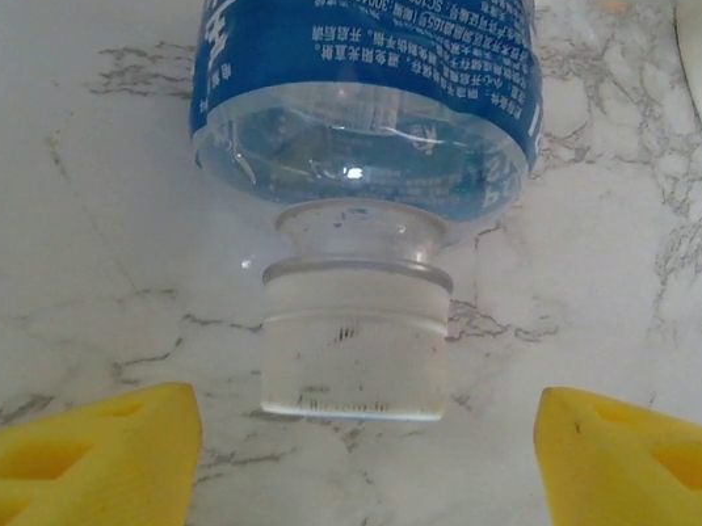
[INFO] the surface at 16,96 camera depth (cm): 9.8
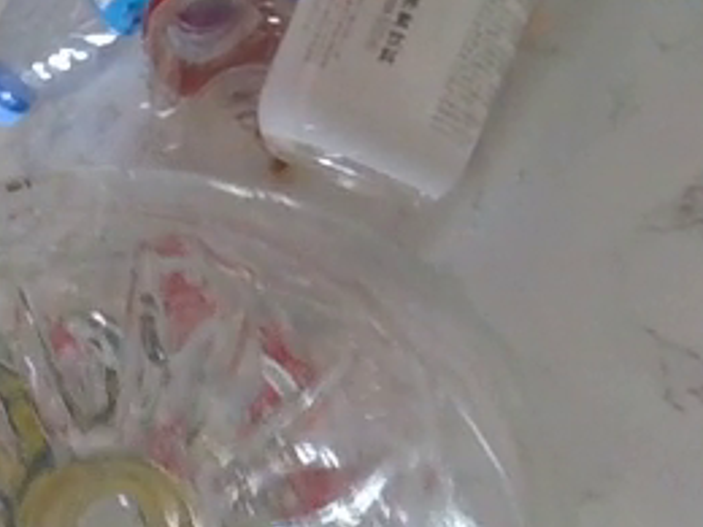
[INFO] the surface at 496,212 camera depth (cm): 33.5
